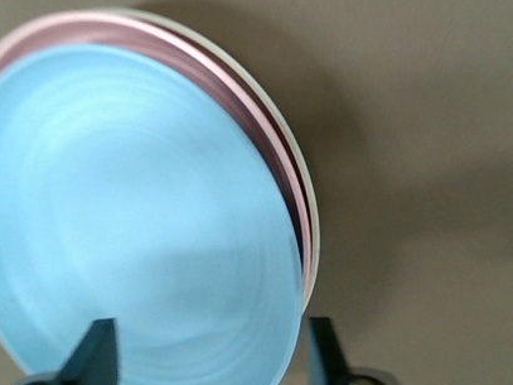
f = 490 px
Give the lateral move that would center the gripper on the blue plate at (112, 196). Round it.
2 in left, approximately.
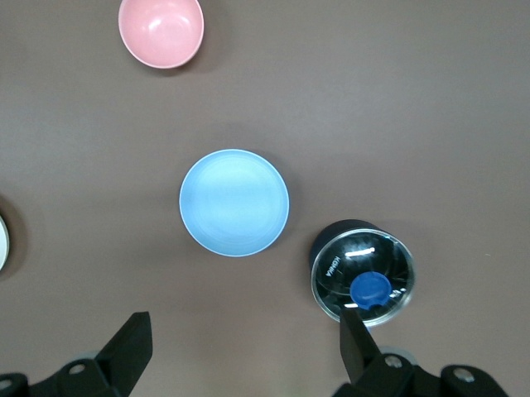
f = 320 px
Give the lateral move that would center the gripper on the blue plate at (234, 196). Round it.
2 in left, approximately.
